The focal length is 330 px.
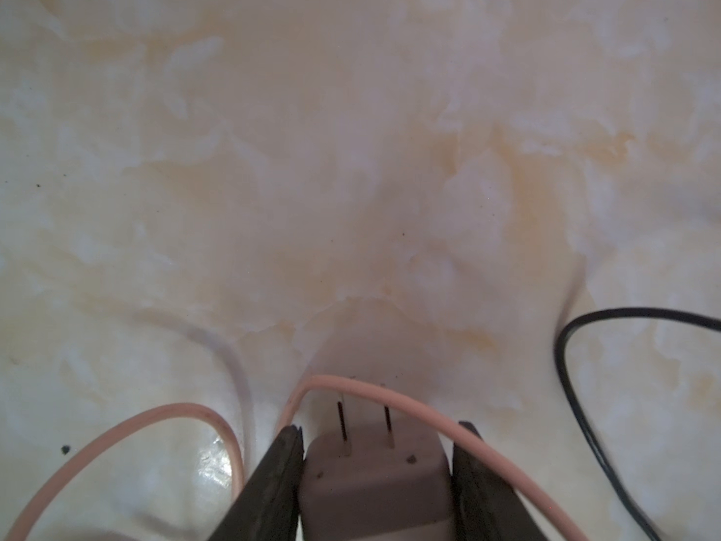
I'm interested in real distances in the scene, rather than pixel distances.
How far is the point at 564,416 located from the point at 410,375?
5.4 cm

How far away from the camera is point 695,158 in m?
0.104

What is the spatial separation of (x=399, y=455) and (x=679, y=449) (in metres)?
0.105

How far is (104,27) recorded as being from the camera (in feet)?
0.336

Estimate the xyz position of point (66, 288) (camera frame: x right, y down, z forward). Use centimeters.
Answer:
(-9.4, 0.5, 10.9)

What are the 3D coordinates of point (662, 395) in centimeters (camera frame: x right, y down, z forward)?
(10.4, 4.0, 11.0)

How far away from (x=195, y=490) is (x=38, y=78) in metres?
0.132

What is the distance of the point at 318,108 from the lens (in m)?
0.104

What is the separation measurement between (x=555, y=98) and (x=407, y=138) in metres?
0.050

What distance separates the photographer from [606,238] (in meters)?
0.106

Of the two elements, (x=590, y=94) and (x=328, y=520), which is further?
(x=590, y=94)

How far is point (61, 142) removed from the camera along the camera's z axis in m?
0.105

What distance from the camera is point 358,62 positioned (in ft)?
0.337

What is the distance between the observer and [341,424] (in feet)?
0.333

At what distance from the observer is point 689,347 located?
10.9 cm

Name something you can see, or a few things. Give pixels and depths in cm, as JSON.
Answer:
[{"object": "dusty-pink two-prong plug cube", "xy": [373, 488], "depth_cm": 7.9}]

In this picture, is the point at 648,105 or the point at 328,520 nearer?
the point at 328,520
